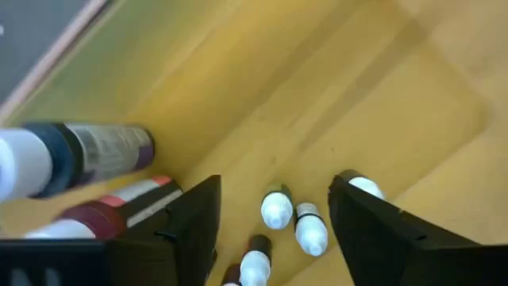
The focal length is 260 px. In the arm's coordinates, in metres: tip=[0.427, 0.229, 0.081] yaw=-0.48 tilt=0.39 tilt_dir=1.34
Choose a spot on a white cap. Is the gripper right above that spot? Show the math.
White cap: at (22, 164)
Where the gripper would land: (281, 175)
Gap right in the image ≈ -0.095 m
Gap up in the image ≈ 0.012 m
Image right, in the arm's axes = (cos(yaw), sin(yaw)) = (cos(-0.48), sin(-0.48)) = (0.887, -0.462)
Image up, in the arm's axes = (-sin(yaw), cos(yaw)) = (0.462, 0.887)
Move = gap right × image right + gap up × image up = -0.095 × (0.887, -0.462) + 0.012 × (0.462, 0.887) = (-0.079, 0.055) m
New position = tip + move = (0.427, 0.229) + (-0.079, 0.055) = (0.348, 0.284) m
Length of the move = √((-0.079)² + 0.055²) = 0.096 m
Lined up (within 0.02 m)? 0.096 ≥ 0.02, so no
